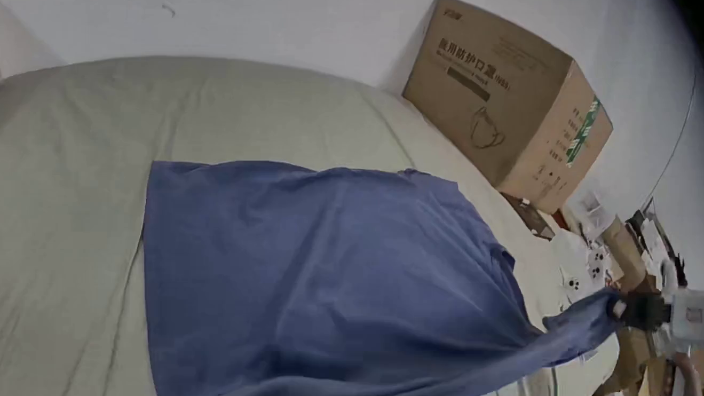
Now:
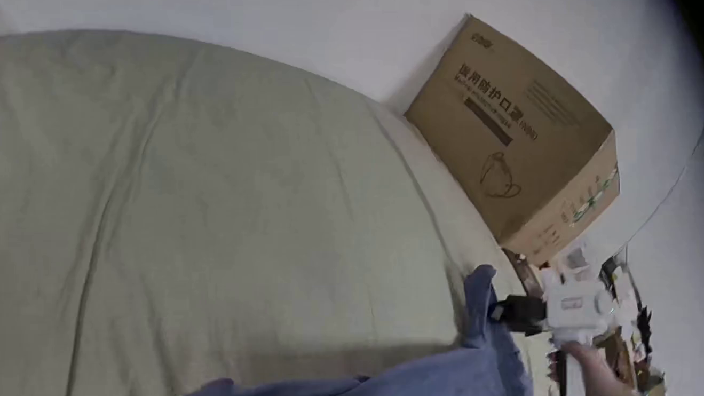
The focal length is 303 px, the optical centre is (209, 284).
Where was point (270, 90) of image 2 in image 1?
[270, 88]
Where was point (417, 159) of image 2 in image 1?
[405, 126]
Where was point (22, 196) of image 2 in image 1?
[105, 160]
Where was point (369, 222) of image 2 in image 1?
[345, 164]
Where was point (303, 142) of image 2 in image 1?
[294, 119]
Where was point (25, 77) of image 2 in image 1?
[86, 96]
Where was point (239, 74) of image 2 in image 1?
[246, 79]
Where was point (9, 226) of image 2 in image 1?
[99, 174]
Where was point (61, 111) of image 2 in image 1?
[120, 115]
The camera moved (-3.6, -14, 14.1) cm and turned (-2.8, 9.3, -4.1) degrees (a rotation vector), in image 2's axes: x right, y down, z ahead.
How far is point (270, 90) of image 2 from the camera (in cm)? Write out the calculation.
Match in image 1: (270, 88)
Lens distortion: too large to triangulate
Depth ≈ 52.1 cm
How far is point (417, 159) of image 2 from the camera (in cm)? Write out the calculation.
Match in image 1: (405, 126)
Lens distortion: too large to triangulate
Depth ≈ 59.4 cm
